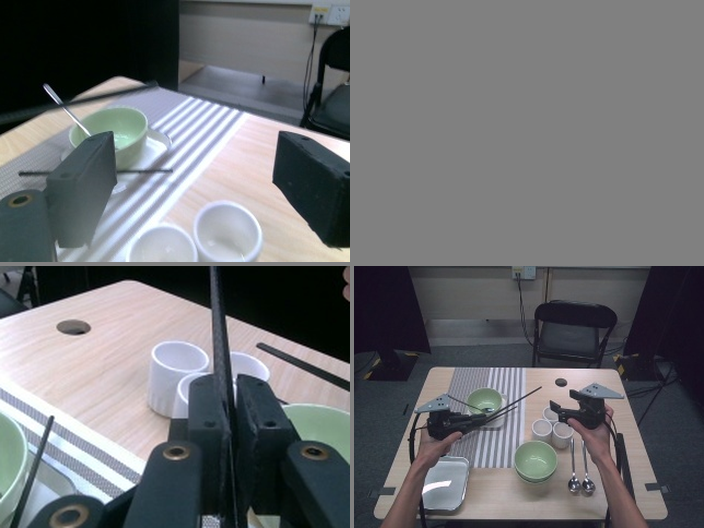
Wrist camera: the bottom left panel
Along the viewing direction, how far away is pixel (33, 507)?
26.2 centimeters
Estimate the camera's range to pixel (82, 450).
31.5 centimeters
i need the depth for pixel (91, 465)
30.4 centimeters
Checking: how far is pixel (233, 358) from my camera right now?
37.4 centimeters
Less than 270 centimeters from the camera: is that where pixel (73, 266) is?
yep
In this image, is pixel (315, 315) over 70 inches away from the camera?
nope
